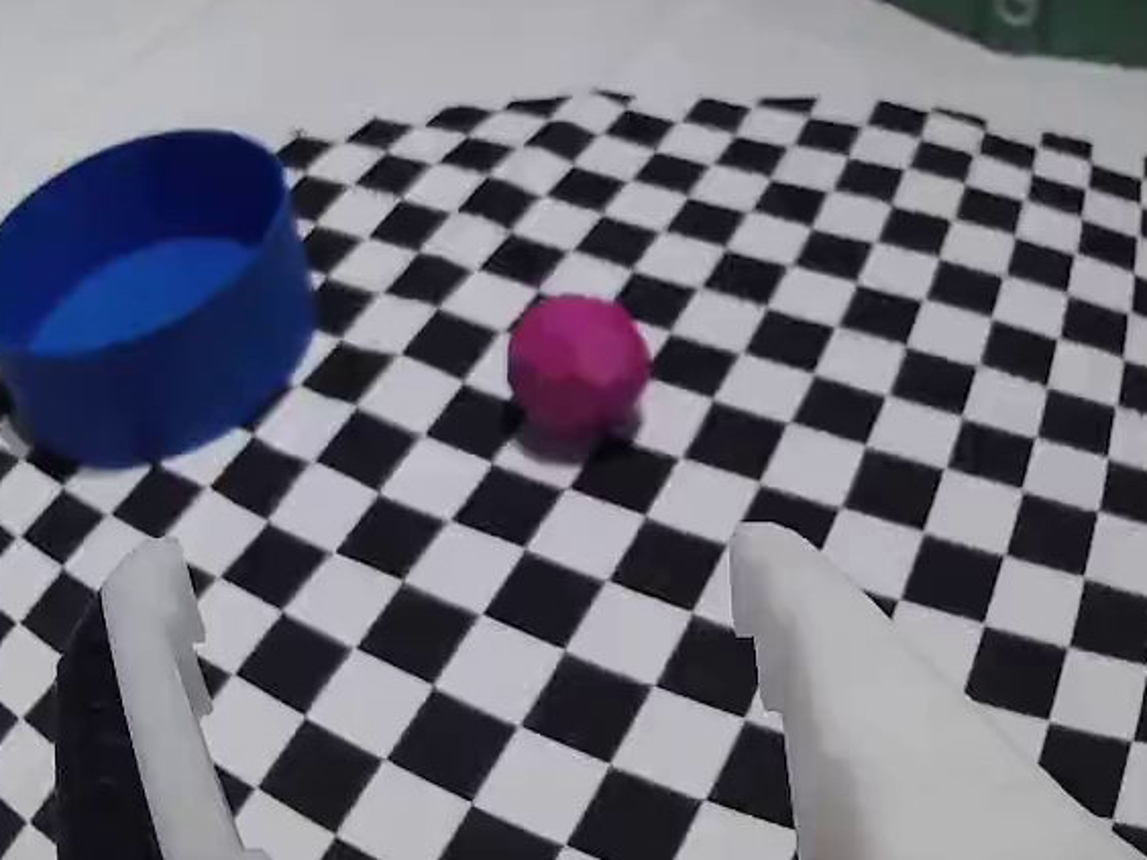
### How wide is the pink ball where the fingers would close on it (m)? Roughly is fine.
0.03

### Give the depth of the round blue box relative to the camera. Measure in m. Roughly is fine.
0.32

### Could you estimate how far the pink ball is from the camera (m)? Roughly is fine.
0.25

